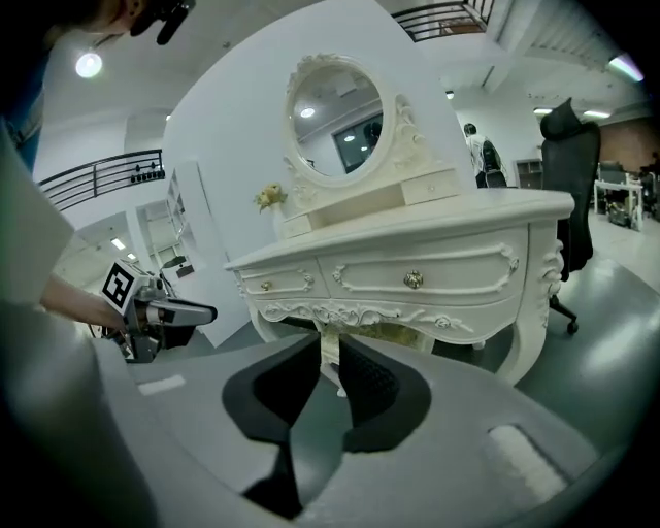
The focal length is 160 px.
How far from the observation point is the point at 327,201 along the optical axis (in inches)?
26.56

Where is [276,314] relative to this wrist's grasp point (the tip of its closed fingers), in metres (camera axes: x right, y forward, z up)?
(-0.179, 0.406, -0.130)

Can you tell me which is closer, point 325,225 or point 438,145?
point 438,145

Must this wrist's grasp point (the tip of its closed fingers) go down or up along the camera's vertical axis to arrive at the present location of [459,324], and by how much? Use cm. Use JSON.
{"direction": "down", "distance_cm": 5.8}

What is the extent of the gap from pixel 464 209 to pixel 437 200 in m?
0.247

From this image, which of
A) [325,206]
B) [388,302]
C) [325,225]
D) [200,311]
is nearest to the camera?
[200,311]

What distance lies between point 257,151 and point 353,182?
656 millimetres

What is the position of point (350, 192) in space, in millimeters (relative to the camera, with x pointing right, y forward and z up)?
(81, 610, 285)

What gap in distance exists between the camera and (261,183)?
84.9 centimetres

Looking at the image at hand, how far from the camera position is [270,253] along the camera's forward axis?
0.400m

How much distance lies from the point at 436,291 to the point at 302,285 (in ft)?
1.023

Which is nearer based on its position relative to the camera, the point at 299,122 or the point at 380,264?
the point at 380,264

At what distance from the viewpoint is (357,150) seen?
0.552 meters

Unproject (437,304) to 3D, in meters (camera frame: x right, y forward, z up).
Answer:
(0.187, 0.236, -0.076)

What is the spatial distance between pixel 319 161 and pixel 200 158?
57.31 inches

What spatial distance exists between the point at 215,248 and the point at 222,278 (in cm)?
32.1

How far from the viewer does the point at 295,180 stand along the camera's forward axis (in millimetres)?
715

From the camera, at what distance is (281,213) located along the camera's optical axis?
79.3cm

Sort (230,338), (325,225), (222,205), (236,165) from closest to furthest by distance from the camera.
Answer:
(325,225)
(236,165)
(222,205)
(230,338)

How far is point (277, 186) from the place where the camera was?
76.5 centimetres

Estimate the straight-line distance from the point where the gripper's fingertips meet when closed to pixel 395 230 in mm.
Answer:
183

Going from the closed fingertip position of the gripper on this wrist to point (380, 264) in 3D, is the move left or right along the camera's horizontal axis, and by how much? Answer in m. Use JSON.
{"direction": "right", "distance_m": 0.096}

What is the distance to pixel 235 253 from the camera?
1320mm

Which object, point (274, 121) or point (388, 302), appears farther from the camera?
point (274, 121)

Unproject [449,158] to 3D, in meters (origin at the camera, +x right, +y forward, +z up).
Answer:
(0.401, 0.396, 0.349)

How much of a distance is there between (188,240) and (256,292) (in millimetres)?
1760

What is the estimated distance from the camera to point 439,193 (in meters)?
0.376
